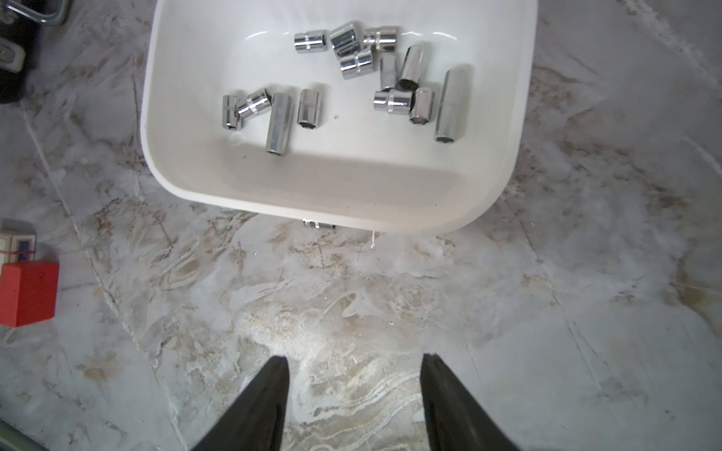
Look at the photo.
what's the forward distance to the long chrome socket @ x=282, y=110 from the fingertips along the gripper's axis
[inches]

Around 6.8 inches forward.

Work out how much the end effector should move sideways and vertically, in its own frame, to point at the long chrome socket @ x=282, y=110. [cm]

The sideways and vertical offset from the gripper's axis to the long chrome socket @ x=282, y=110 is 6.5 centimetres to the left and 7.2 centimetres up.

